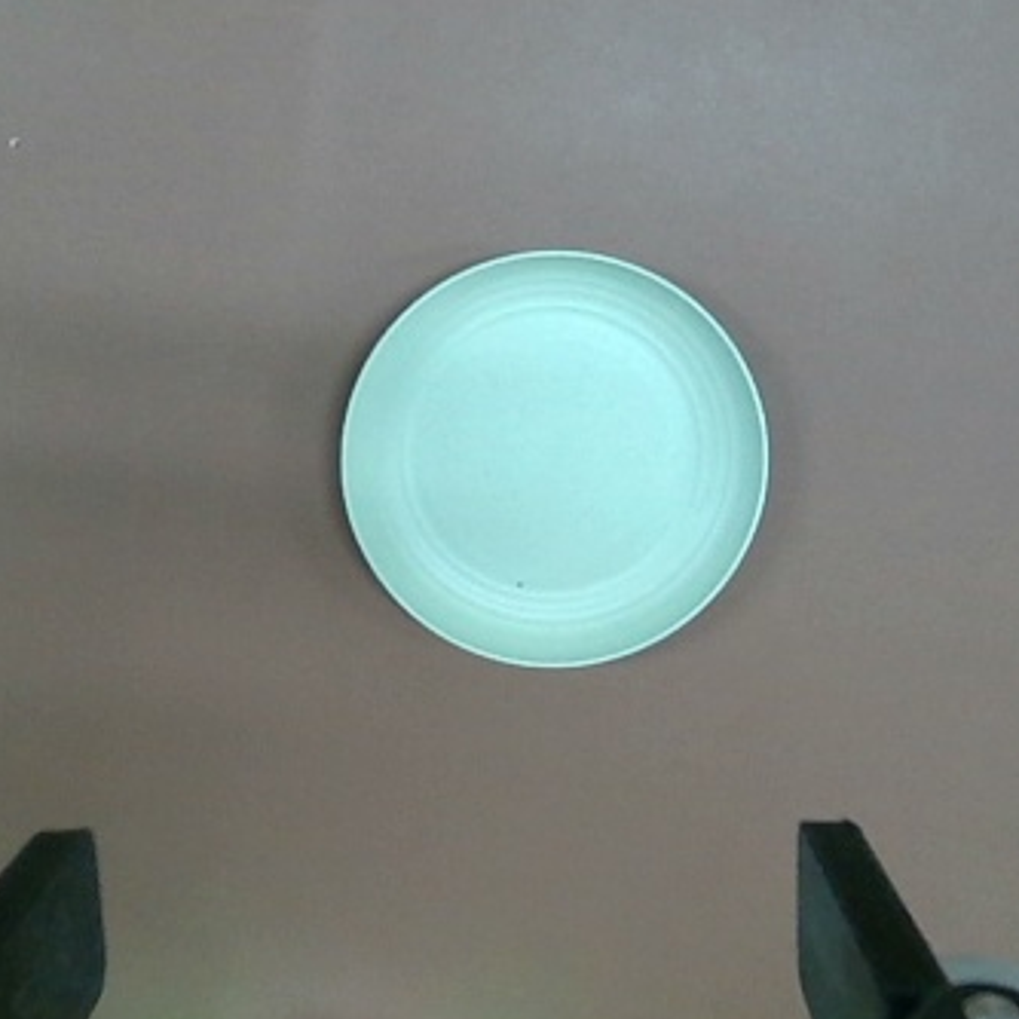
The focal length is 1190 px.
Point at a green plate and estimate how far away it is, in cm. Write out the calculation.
Position in the image: (552, 463)
Edge pixels: (341, 460), (769, 460)
Span in the image = 769 - 341 = 428 px
Physical span ≈ 22.7 cm
Depth = focal length × physical span / span in the image = 1190 × 22.7 / 428 = 63.1 cm
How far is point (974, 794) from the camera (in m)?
0.69
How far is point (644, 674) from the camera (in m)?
0.67
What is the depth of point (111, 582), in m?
0.66
